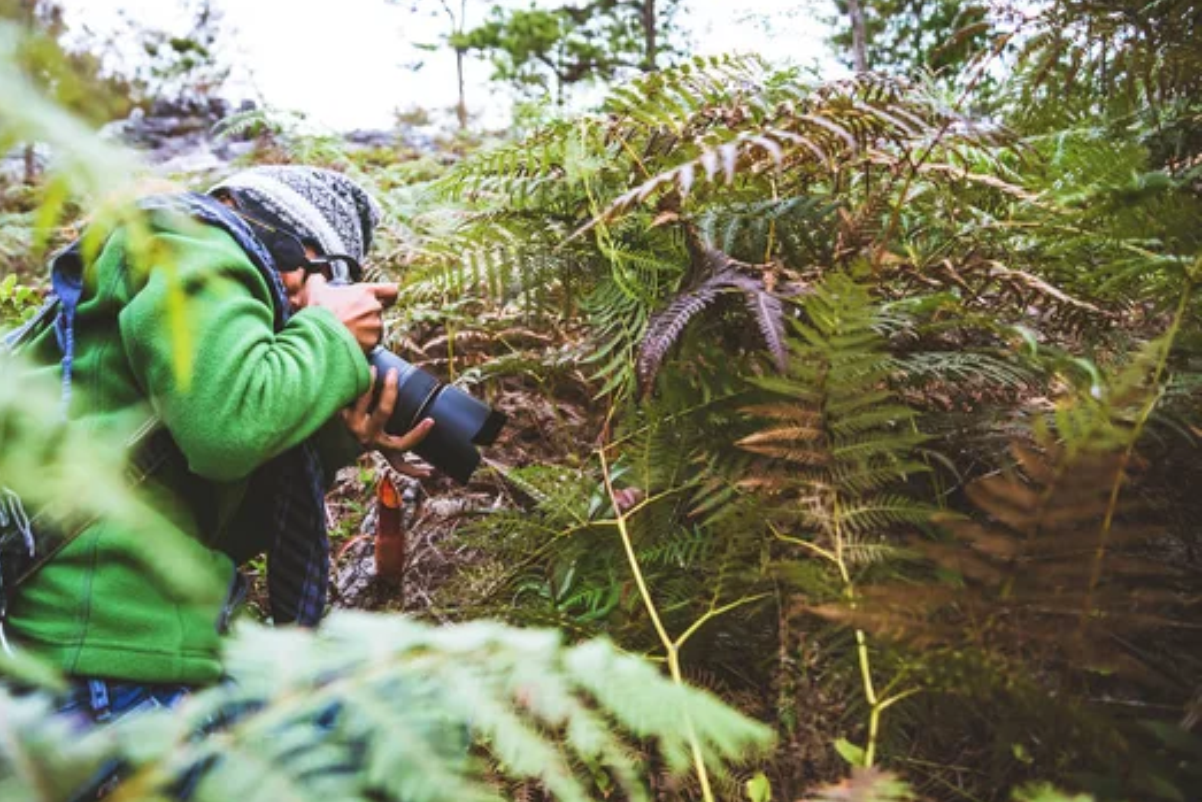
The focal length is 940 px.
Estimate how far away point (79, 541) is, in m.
1.07
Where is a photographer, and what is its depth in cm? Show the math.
Pixel: (217, 428)
Edge pixels: (106, 718), (309, 171)
Size in pixels = sqrt((309 - 106)^2 + (718 - 171)^2) = 583 px
Real size ≈ 71.9 cm
Depth = focal length * real size / size in pixels = 940 * 71.9 / 583 = 115.9 cm
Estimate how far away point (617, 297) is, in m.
1.32
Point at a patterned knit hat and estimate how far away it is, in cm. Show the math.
Pixel: (306, 205)
Edge pixels: (219, 182), (373, 228)
Size in pixels = sqrt((373 - 219)^2 + (228 - 182)^2) = 161 px
Real size ≈ 25.6 cm
Depth = focal length * real size / size in pixels = 940 * 25.6 / 161 = 149.5 cm
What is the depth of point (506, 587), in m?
1.45
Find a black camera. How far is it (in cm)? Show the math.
Pixel: (426, 401)
Edge pixels: (313, 258), (476, 467)
Size in pixels = sqrt((476 - 313)^2 + (467 - 258)^2) = 265 px
Real size ≈ 38.6 cm
Depth = focal length * real size / size in pixels = 940 * 38.6 / 265 = 136.9 cm
